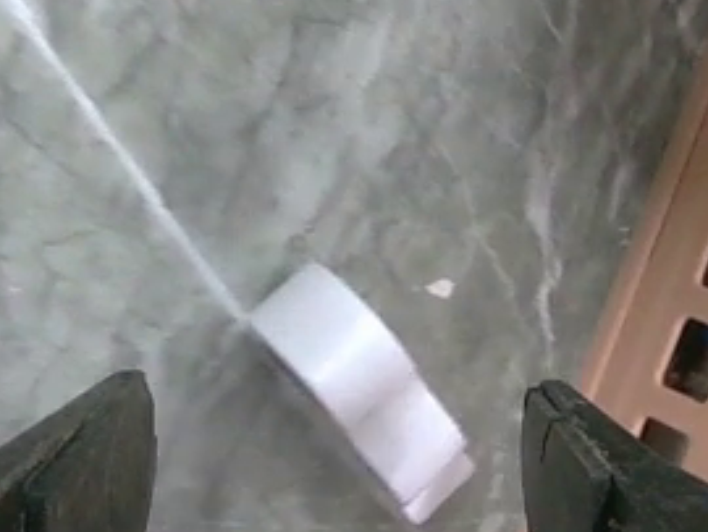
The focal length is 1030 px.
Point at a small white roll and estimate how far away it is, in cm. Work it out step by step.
Location: (357, 391)
Edges: (334, 417), (409, 357)
Apparent size = sqrt((409 - 334)^2 + (417 - 357)^2) = 96 px
True size ≈ 1.5 cm
Depth = focal length * true size / apparent size = 1030 * 1.5 / 96 = 16.1 cm
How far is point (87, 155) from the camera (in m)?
0.17
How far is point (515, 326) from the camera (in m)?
0.21
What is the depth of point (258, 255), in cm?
18.1
